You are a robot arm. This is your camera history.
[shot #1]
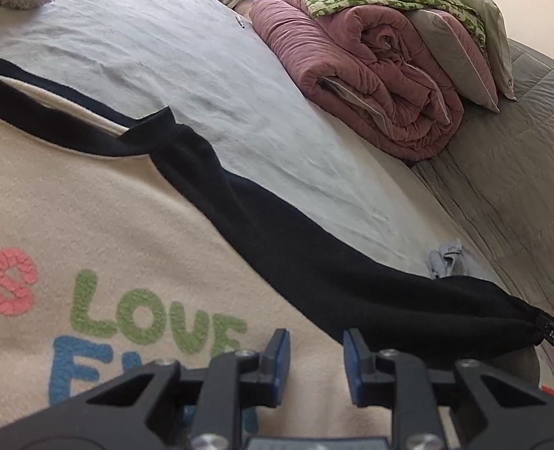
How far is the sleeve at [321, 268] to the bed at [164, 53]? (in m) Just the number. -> 0.297
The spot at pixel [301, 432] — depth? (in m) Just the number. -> 0.129
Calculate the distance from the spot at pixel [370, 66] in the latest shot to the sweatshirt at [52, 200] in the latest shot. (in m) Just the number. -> 0.791
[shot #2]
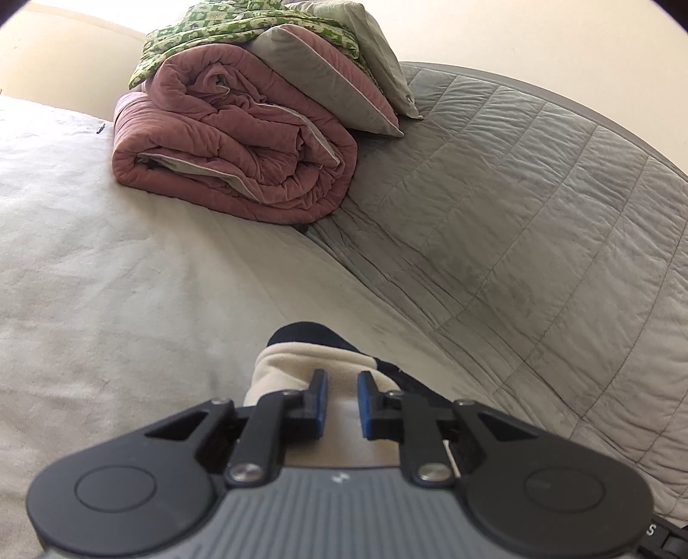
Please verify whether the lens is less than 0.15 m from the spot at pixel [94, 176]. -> no
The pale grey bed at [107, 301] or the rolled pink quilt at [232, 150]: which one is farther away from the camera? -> rolled pink quilt
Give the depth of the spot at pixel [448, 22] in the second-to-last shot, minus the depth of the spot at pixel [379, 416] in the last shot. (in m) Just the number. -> 0.586
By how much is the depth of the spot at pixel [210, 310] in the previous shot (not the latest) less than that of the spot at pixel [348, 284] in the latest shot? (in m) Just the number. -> 0.385
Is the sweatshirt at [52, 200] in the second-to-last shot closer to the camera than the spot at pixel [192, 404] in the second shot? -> yes
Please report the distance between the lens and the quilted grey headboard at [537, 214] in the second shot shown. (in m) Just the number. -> 0.478
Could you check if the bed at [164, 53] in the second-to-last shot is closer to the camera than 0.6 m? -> yes
